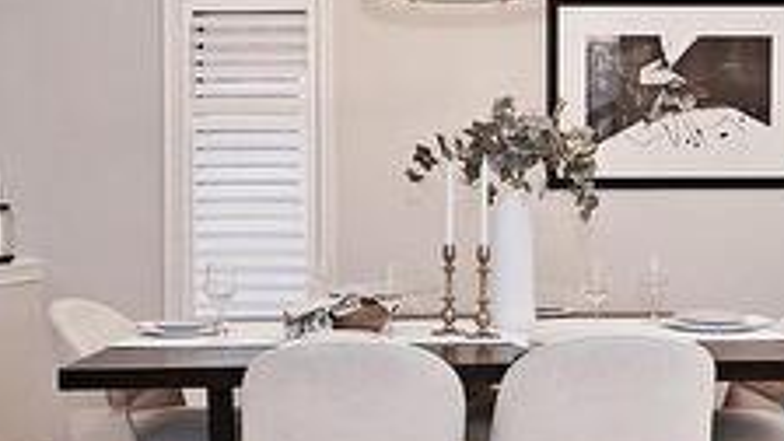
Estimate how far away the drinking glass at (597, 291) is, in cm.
311.8
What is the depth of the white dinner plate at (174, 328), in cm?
287.1
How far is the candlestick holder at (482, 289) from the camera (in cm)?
279.9
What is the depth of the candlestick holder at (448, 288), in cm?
282.8
